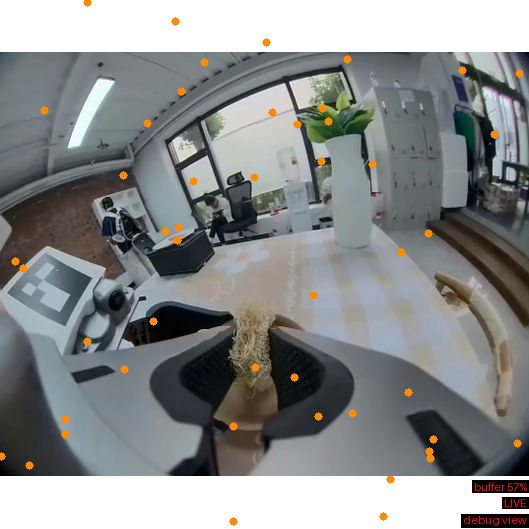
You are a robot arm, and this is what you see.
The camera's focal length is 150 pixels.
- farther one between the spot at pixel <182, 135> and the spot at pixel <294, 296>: spot at pixel <182, 135>
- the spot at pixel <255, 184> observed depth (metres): 2.5
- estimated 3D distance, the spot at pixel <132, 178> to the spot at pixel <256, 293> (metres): 4.3
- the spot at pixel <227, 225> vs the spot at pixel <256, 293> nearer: spot at pixel <256, 293>
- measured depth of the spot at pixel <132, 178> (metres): 2.4
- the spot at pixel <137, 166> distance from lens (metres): 2.3
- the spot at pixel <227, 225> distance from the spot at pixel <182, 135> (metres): 2.2
